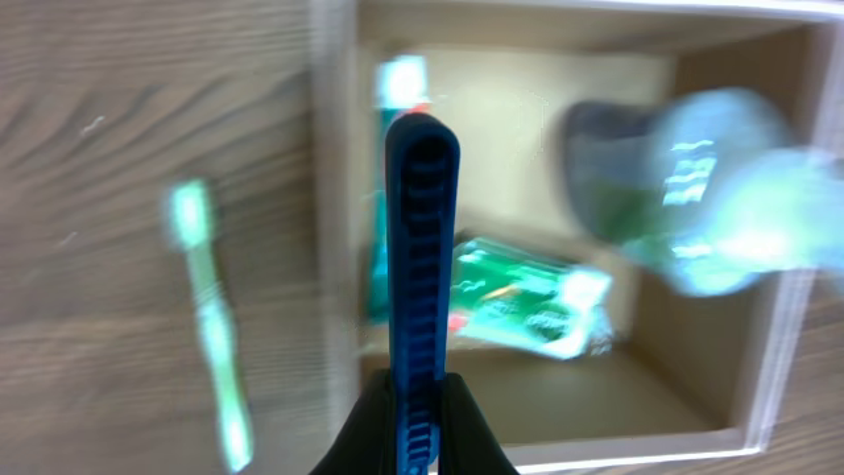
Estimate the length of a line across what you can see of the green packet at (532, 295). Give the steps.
Physical span: about 5.3 cm
Endpoints: (521, 347), (541, 258)
Span in pixels = sqrt((541 - 521)^2 + (347 - 258)^2) = 91 px
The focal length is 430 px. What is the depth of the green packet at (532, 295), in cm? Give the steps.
Distance = focal length * physical span / span in pixels = 430 * 5.3 / 91 = 25.0 cm
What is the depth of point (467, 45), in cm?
22.7
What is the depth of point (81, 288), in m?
0.240
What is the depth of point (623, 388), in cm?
23.8
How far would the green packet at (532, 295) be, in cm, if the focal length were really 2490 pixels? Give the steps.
Distance = focal length * physical span / span in pixels = 2490 * 5.3 / 91 = 145.0 cm
